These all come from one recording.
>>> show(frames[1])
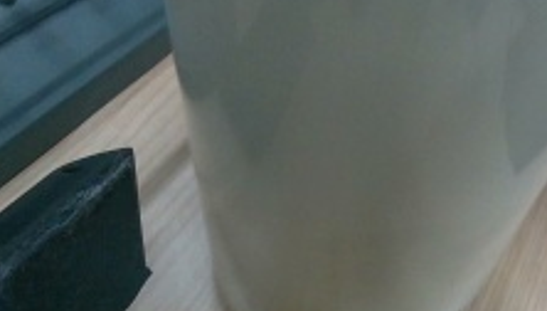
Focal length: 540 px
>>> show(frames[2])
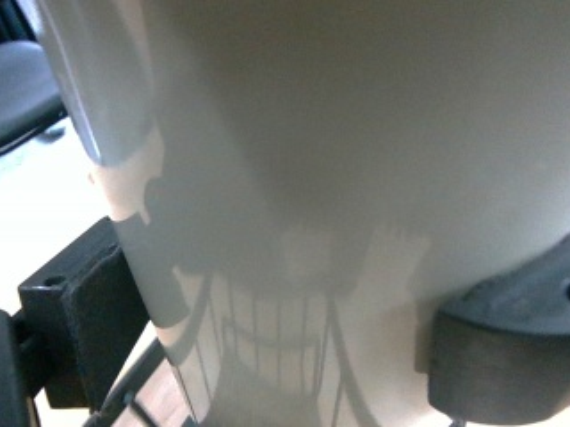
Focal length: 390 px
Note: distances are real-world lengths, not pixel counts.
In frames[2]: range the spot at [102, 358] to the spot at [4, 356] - 2.0 centimetres
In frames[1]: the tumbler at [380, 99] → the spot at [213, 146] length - 3.7 centimetres
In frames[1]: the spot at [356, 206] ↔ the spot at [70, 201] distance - 4.3 centimetres
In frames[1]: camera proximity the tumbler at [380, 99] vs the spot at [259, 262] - the tumbler at [380, 99]
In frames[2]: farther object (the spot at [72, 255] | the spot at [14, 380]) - the spot at [72, 255]
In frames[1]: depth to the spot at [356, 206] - 8.8 centimetres
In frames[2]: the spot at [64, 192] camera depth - 32.3 centimetres
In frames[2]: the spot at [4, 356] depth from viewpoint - 5.7 centimetres
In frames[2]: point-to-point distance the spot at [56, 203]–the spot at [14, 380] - 30.2 centimetres
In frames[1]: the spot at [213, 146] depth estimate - 9.9 centimetres
